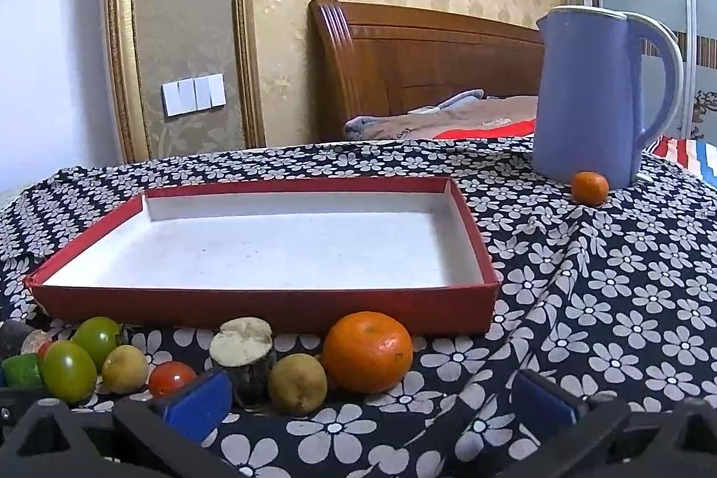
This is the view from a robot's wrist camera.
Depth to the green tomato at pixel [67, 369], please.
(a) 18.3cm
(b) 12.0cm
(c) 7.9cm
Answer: a
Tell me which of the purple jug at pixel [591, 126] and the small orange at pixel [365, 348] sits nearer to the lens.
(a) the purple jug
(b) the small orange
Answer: b
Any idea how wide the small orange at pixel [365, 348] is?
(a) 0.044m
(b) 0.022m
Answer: a
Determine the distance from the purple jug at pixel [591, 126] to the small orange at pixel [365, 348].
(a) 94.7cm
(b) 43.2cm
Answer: b
